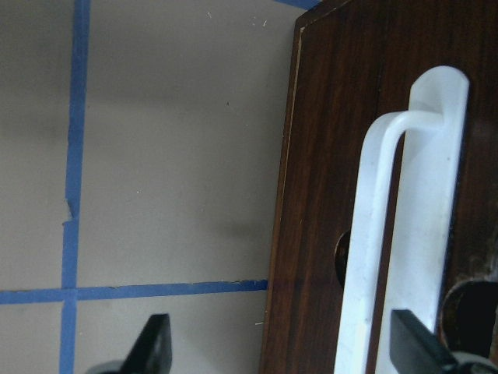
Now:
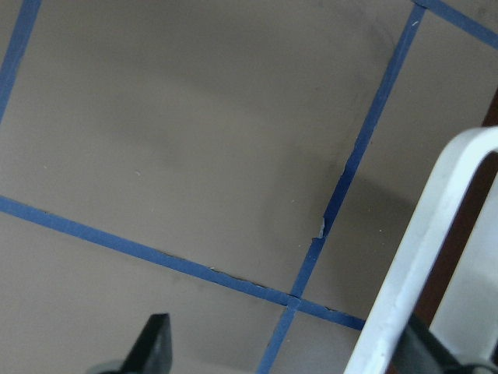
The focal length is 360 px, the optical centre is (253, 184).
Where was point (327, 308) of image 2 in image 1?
[112, 287]
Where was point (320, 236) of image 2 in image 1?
[70, 218]
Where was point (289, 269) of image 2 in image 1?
[49, 263]
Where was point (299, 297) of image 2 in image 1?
[74, 287]
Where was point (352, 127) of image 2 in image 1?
[59, 95]
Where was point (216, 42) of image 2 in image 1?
out of view
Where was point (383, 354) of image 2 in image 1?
moved
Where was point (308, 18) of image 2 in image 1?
out of view
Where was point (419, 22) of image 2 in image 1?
out of view
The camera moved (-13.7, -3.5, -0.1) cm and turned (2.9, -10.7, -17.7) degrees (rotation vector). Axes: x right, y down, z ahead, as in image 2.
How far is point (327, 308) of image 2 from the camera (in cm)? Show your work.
In image 1: (112, 287)
Lens distortion: small
With the camera's turn undone = (112, 287) rotated by (-2.9, 10.7, 17.7) degrees = (157, 264)
Disparity in x = 157 - 327 = -170 px
Pixels from centre = 157 - 253 = -96 px
Depth = (focal length × move right - pixels from centre × move ahead) / disparity = (360 × (-13.7) - (-96) × (-0.1)) / (-170) = (-4932 - 9.6) / (-170) = -4941.6 / (-170) = 29.1 cm
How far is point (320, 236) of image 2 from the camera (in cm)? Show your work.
In image 1: (70, 218)
Lens distortion: small
With the camera's turn undone = (70, 218) rotated by (-2.9, 10.7, 17.7) degrees = (143, 190)
Disparity in x = 143 - 320 = -177 px
Pixels from centre = 143 - 253 = -110 px
Depth = (focal length × move right - pixels from centre × move ahead) / disparity = (360 × (-13.7) - (-110) × (-0.1)) / (-177) = (-4932 - 11) / (-177) = -4943 / (-177) = 27.9 cm
